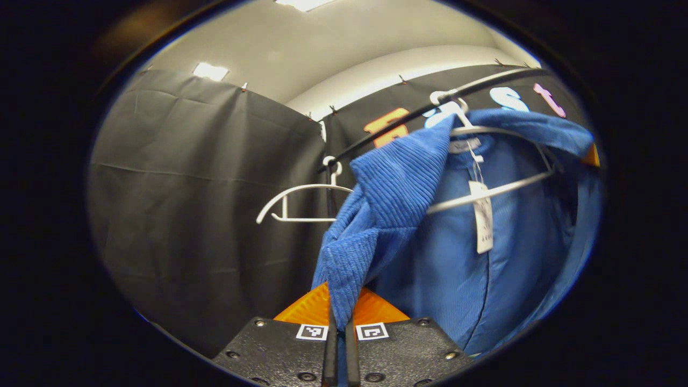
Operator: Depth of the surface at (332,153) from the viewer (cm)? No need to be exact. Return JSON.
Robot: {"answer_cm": 99}
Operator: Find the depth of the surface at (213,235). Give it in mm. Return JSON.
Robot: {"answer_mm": 434}
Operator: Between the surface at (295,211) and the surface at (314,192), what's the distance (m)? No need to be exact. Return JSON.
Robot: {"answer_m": 0.17}
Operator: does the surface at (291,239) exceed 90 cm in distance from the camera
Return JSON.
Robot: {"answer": false}
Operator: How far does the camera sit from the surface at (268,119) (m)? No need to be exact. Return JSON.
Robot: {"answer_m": 0.76}
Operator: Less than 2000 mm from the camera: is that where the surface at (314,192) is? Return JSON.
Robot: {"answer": true}
